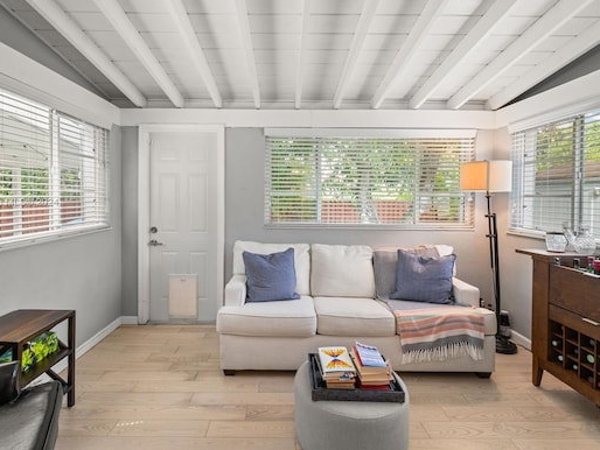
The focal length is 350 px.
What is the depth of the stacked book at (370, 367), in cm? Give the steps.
Edges: (368, 345), (368, 388)
Actual size ≈ 22.8 cm
Size in the image = 388 - 345 = 43 px
Depth = focal length * actual size / size in the image = 350 * 22.8 / 43 = 185.6 cm
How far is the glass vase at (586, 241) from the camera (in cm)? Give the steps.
Edges: (584, 224), (585, 254)
Actual size ≈ 20.3 cm
Size in the image = sqrt((585 - 584)^2 + (254 - 224)^2) = 30 px
Depth = focal length * actual size / size in the image = 350 * 20.3 / 30 = 236.8 cm
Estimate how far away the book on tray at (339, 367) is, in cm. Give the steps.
Edges: (336, 346), (336, 388)
Actual size ≈ 22.4 cm
Size in the image = 388 - 346 = 42 px
Depth = focal length * actual size / size in the image = 350 * 22.4 / 42 = 186.7 cm
